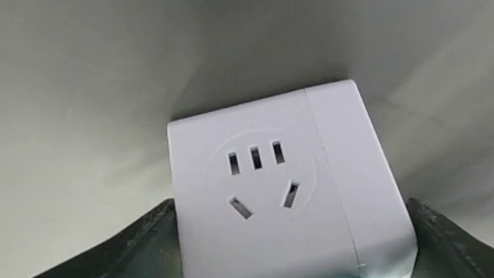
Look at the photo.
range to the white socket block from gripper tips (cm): 2.3
